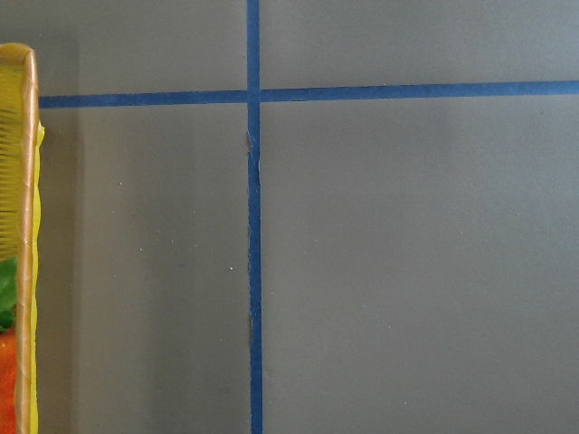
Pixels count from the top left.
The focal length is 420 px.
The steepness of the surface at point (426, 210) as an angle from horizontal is 0 deg.
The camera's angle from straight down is 4 deg.
